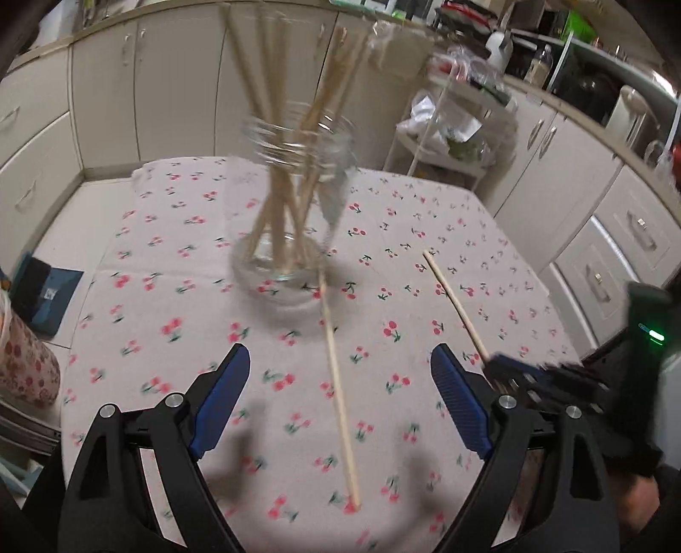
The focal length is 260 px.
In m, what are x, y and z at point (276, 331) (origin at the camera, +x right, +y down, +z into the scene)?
(-0.042, 0.037, 0.172)

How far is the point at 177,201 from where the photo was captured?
223mm

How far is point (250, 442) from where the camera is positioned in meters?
0.120

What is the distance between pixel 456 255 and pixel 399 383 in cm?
17.8

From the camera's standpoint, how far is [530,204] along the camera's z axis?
0.745 metres

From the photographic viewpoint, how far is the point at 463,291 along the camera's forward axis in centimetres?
24.6

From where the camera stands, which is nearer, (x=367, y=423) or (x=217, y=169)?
(x=367, y=423)

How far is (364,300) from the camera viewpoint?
0.209 metres

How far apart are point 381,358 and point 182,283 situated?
15.7 centimetres

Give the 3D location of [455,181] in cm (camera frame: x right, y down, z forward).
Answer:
(50.1, -40.6, 99.1)

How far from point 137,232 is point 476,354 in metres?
0.323

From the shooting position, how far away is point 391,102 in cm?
82.6

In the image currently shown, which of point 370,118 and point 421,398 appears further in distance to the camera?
point 370,118

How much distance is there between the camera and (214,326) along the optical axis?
160mm

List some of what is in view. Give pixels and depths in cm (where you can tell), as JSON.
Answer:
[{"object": "blue mat", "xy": [42, 294]}, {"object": "cherry-print tablecloth", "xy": [178, 323], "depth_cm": 15.2}, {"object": "clear glass jar", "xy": [293, 213]}, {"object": "white wire trolley", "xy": [459, 162]}]

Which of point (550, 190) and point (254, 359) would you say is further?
point (550, 190)

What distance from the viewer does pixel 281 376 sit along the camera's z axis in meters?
0.153

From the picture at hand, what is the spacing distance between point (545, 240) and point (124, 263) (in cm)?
104.4
